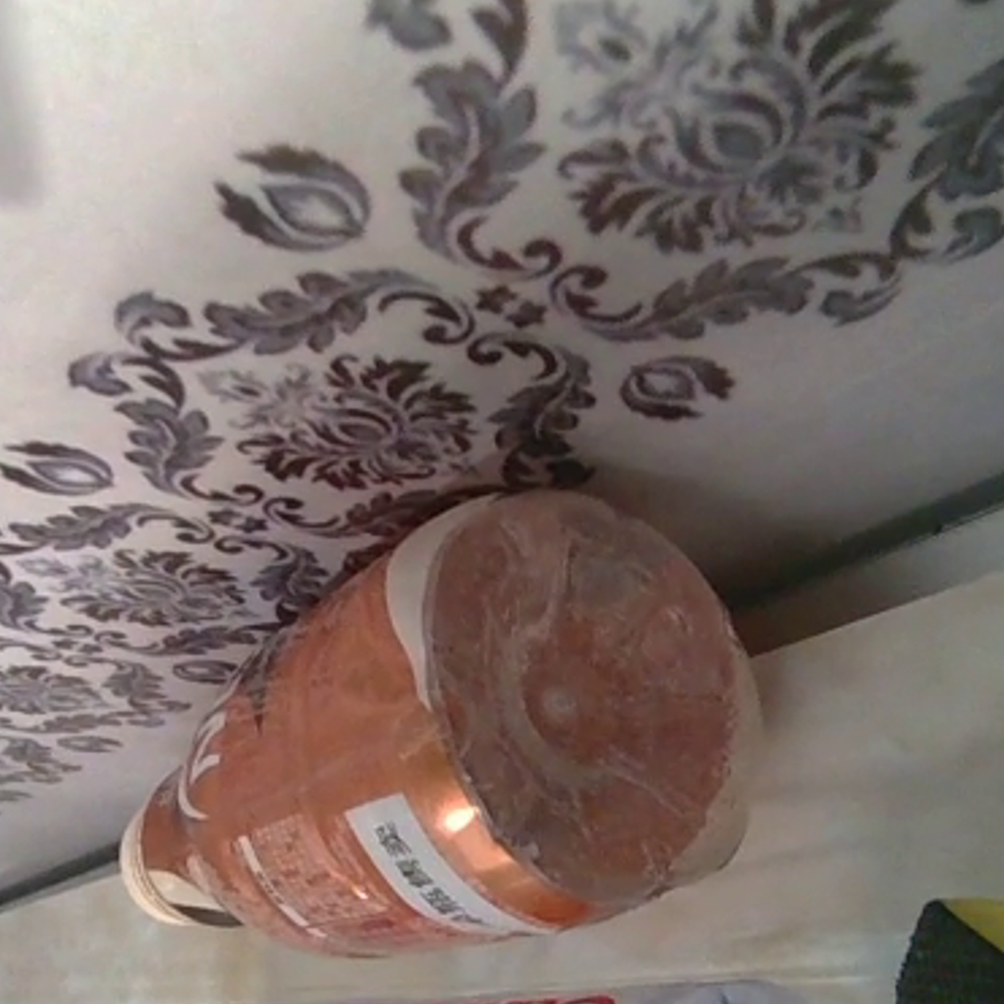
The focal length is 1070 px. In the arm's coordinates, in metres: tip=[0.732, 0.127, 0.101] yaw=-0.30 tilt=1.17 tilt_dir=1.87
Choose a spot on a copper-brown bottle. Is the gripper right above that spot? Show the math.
Copper-brown bottle: at (474, 732)
Spot straight below the gripper: (724, 963)
Offset right in the picture: about -0.009 m
Offset up in the picture: about 0.025 m
Picture right, in the arm's axes = (cos(yaw), sin(yaw)) = (cos(-0.30), sin(-0.30)) = (0.955, -0.296)
Picture up, in the arm's axes = (-sin(yaw), cos(yaw)) = (0.296, 0.955)
Move = offset right * picture right + offset up * picture up = -0.009 * (0.955, -0.296) + 0.025 * (0.296, 0.955) = (-0.001, 0.027) m
Goal = tip + move = (0.732, 0.127) + (-0.001, 0.027) = (0.731, 0.154) m
Length of the move = sqrt((-0.001)^2 + 0.027^2) = 0.027 m
Lined up (within 0.02 m)? 0.027 >= 0.02, so no
